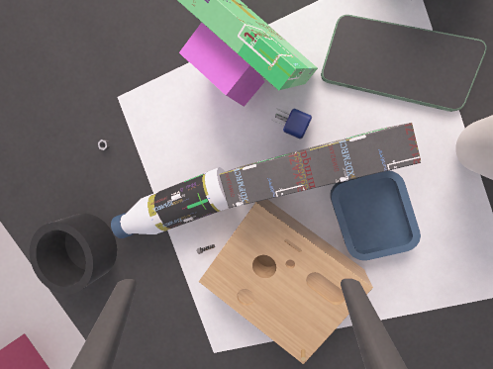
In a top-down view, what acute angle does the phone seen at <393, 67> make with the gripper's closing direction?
16 degrees
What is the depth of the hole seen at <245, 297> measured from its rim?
4 millimetres
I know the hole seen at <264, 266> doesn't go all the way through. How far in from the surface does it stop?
31 millimetres
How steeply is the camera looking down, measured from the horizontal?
76 degrees
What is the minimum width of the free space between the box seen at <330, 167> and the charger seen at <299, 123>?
12 millimetres
